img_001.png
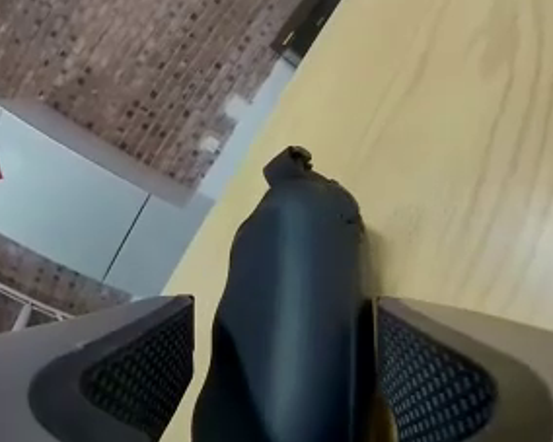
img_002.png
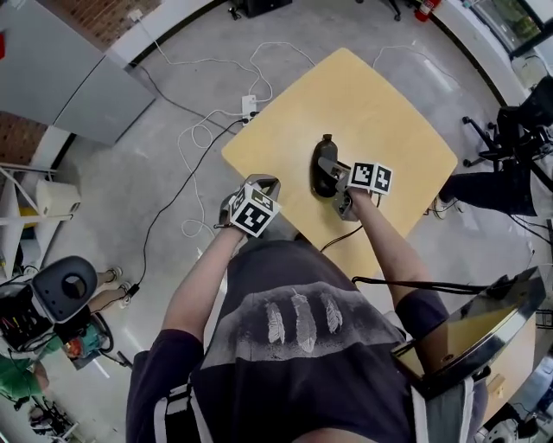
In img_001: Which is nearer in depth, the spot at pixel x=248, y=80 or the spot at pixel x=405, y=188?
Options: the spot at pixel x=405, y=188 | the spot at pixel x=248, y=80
the spot at pixel x=405, y=188
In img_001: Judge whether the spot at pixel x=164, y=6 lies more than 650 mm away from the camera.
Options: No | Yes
Yes
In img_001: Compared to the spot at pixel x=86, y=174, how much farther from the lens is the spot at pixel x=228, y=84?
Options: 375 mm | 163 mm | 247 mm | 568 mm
568 mm
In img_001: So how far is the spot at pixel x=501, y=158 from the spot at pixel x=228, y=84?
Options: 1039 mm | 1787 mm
1787 mm
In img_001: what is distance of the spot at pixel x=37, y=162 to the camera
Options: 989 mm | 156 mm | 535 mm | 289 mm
989 mm
